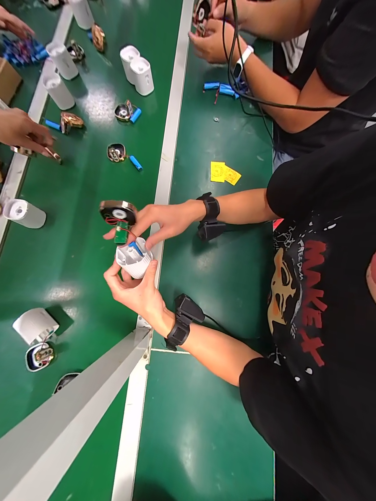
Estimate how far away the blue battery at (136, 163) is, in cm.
51.0
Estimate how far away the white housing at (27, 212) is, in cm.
45.2
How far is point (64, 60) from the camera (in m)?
0.533
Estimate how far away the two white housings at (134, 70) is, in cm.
54.9
